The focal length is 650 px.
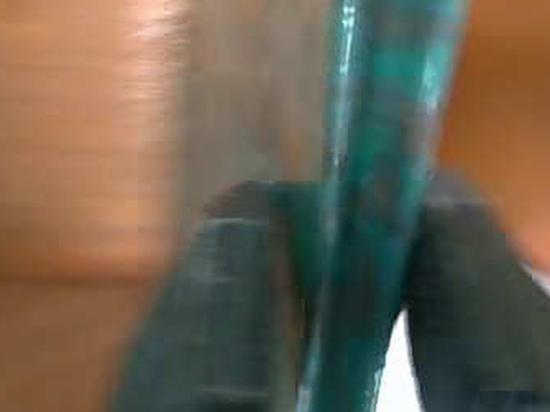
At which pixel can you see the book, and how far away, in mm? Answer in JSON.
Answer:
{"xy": [401, 7], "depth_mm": 64}

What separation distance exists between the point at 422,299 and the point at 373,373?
15mm

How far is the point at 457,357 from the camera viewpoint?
6.5 cm

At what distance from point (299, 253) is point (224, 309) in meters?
0.018

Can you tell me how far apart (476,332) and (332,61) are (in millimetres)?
31

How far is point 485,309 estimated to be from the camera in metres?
0.066

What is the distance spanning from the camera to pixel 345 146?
7.0cm

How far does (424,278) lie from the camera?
2.90 inches

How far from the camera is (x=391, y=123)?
0.222ft

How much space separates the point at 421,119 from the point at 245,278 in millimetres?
25

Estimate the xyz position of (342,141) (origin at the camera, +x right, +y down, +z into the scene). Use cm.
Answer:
(0.7, -0.7, 7.0)

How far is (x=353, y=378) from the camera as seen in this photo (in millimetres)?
84

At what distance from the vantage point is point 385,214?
7.2 centimetres

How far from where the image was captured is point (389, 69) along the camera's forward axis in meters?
0.066

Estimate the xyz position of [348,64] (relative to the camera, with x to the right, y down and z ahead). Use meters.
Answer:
(0.008, -0.015, 0.066)
